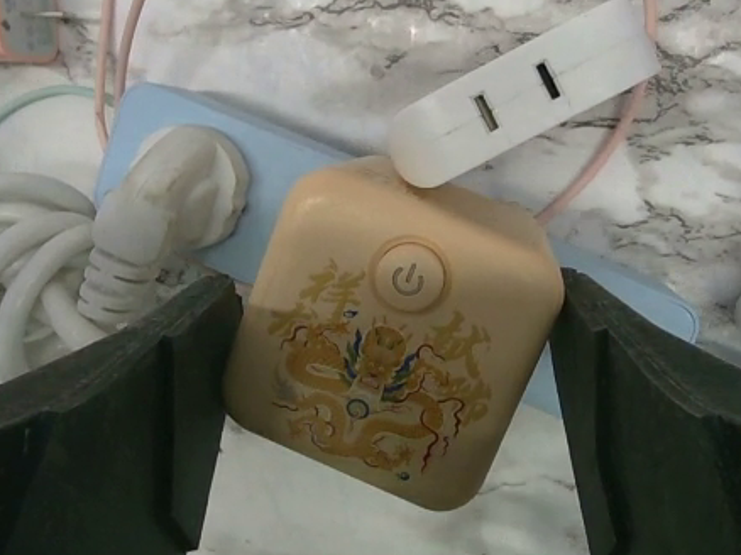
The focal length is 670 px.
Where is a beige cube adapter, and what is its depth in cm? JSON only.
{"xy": [405, 303], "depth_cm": 11.9}
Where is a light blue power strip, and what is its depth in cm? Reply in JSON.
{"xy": [279, 158], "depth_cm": 18.9}
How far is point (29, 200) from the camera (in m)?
0.19
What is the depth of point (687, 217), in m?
0.20
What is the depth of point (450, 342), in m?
0.12
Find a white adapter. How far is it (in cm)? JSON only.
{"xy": [596, 56], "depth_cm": 11.0}
